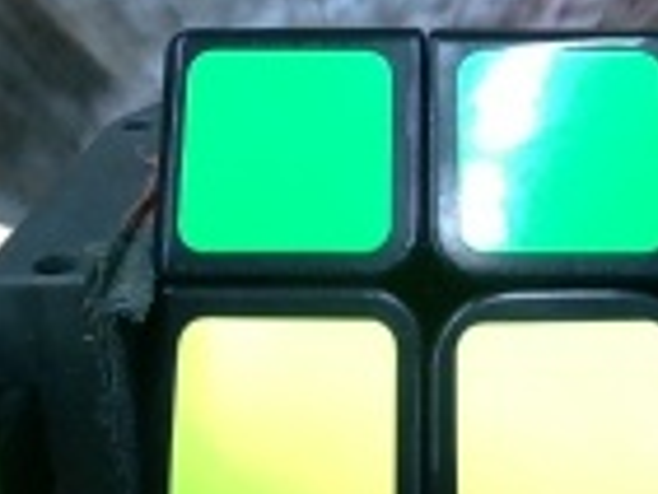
How far off is the spot at pixel (445, 76) from whoever took this picture? 0.078 meters
How far off is the cube located at (553, 379) from whoever took this picture? 0.073 meters
How far off is the spot at pixel (179, 291) from whoever took this picture? 0.079 meters
How far off is the spot at pixel (58, 6) from whoever took this picture? 0.130 meters
How far off is the spot at pixel (366, 72) from whoever took this picture? 0.080 meters
How far off is the spot at pixel (86, 16) from whoever took this picture? 0.131 meters
distance camera the spot at pixel (254, 333) 0.077 meters
Along the viewing direction, how far away is the spot at pixel (492, 328)? 0.074 meters
